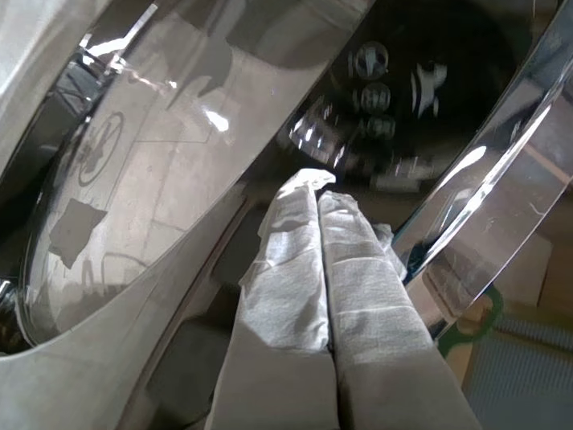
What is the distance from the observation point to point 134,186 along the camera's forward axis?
0.972m

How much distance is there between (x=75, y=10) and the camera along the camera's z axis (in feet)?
2.859

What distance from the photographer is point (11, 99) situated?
82.2 centimetres

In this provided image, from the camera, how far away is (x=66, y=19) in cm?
86.4

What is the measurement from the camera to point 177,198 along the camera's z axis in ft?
3.314
